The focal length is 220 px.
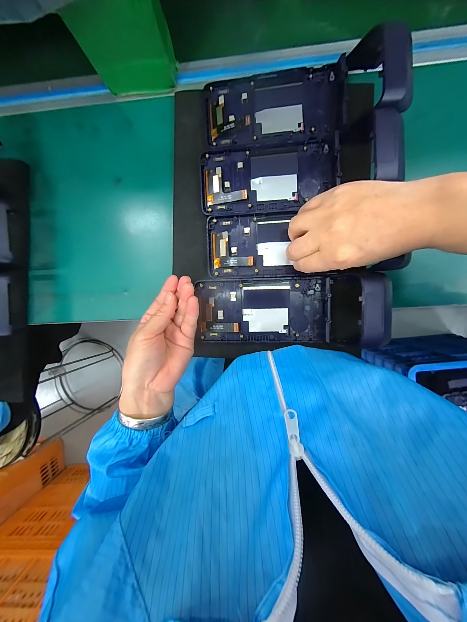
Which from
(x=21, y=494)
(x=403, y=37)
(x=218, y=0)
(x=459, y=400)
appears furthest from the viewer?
(x=21, y=494)

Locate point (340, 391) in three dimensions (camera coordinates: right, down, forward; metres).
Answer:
(0.091, 0.069, 0.188)

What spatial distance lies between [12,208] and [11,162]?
0.066m

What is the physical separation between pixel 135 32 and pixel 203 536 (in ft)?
1.490

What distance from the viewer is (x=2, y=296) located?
27.9cm

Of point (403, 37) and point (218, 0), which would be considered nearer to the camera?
point (403, 37)

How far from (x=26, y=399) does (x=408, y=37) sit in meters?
0.996

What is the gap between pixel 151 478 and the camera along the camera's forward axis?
7.29 inches

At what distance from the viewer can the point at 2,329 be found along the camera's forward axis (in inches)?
10.78

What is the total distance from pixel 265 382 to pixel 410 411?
0.368ft

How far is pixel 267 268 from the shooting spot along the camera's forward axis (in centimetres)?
27.5

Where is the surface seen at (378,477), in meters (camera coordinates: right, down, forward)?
(0.095, 0.108, 0.143)

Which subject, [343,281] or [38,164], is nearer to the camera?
[343,281]

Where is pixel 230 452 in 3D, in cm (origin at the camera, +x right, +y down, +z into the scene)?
(-0.2, 11.8, 18.4)

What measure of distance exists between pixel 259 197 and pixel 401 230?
0.161 m

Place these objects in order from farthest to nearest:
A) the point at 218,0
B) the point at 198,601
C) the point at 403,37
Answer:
the point at 218,0
the point at 403,37
the point at 198,601

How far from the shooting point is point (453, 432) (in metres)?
0.145

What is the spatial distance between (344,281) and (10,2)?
1.250 ft

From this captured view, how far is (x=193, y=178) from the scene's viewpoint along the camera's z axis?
28.2cm

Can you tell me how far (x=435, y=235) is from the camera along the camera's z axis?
6.65 inches

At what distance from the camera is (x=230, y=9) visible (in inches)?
12.20

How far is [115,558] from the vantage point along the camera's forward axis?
0.144m
